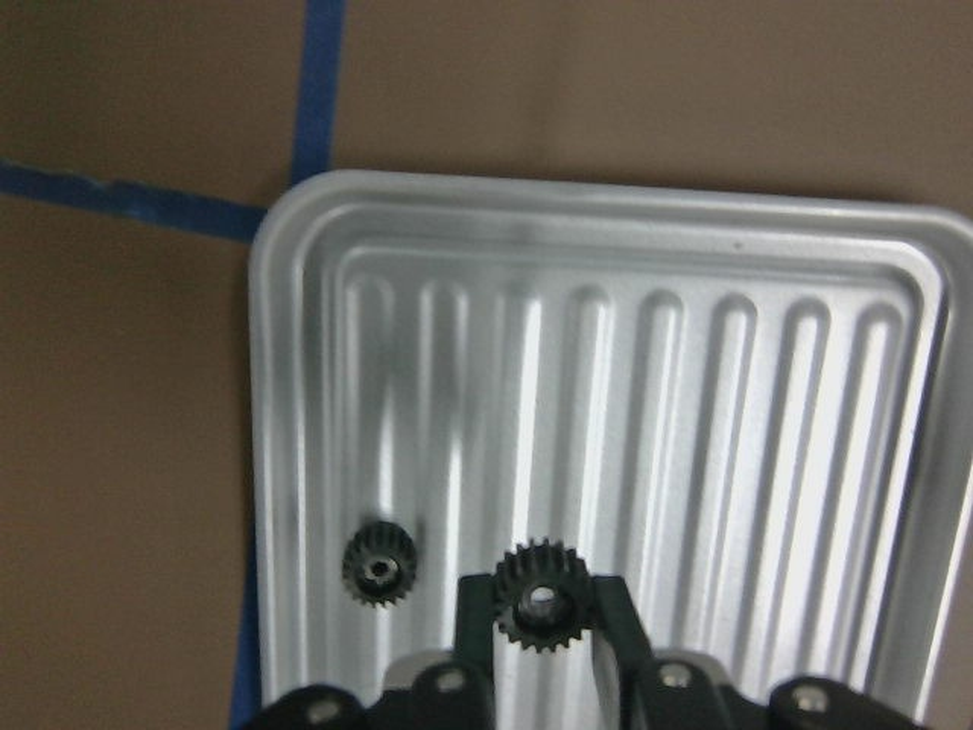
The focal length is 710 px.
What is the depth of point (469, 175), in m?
0.188
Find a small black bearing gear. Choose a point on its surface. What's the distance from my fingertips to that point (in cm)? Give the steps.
Where the fingertips would meet: at (541, 619), depth ≈ 16.0 cm
Small black bearing gear: at (380, 563), depth ≈ 20.4 cm
Ahead = object depth − fingertip depth = 20.4 − 16.0 = 4.4 cm
Right of the fingertips ≈ -4.3 cm
Down from the fingertips ≈ 0.0 cm
Total distance = √(ahead² + right² + down²) = √(4.4² + (-4.3)² + 0.0²) = 6.2 cm
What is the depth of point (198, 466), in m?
0.207
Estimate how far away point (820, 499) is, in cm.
20.7
